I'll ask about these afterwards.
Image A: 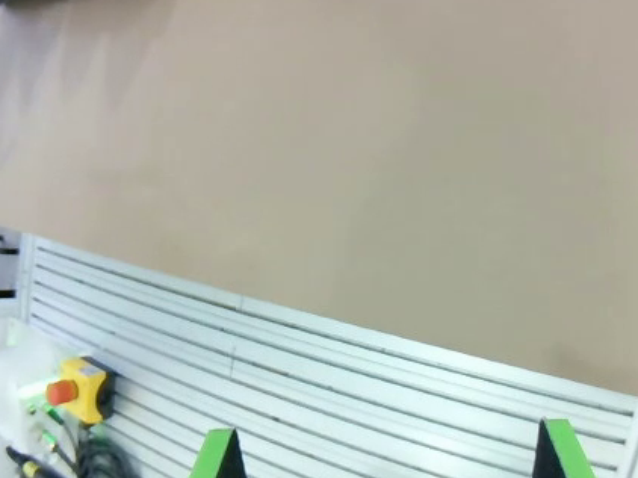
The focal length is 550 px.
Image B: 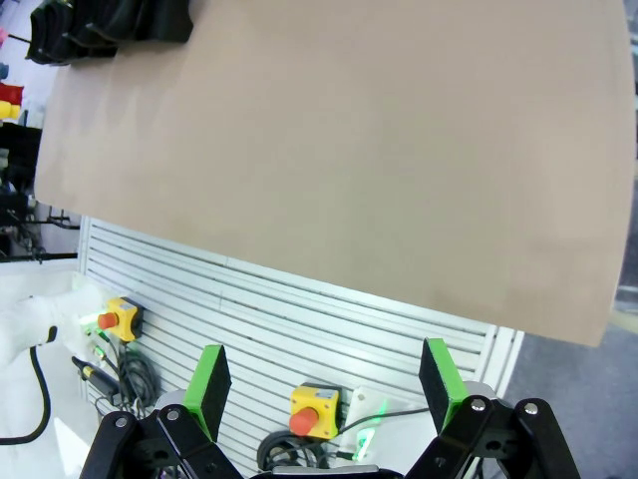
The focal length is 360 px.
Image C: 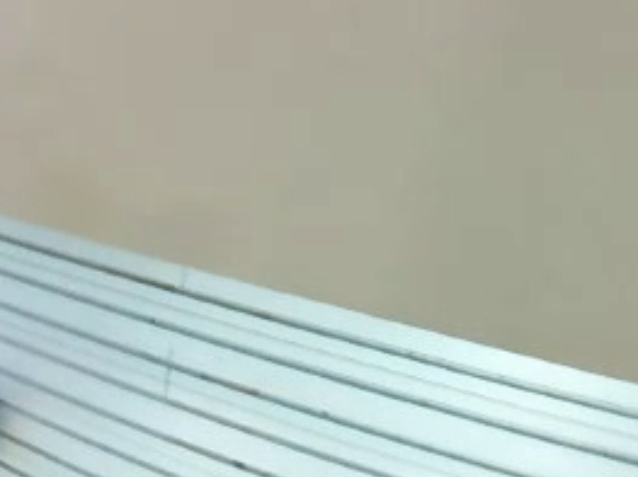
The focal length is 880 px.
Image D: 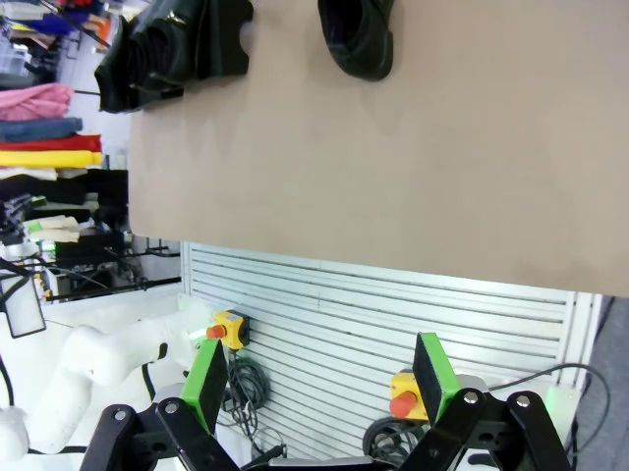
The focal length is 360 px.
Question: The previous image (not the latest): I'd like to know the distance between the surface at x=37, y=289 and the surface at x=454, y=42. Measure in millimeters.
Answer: 479

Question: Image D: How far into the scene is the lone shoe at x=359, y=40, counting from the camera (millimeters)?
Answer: 390

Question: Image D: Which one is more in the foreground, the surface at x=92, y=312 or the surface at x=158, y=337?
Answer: surface at x=158, y=337

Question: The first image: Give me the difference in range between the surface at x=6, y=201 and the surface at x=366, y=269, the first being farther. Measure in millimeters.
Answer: 266

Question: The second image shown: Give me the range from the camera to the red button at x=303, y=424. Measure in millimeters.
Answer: 515

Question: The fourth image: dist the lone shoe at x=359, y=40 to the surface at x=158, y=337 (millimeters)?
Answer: 803

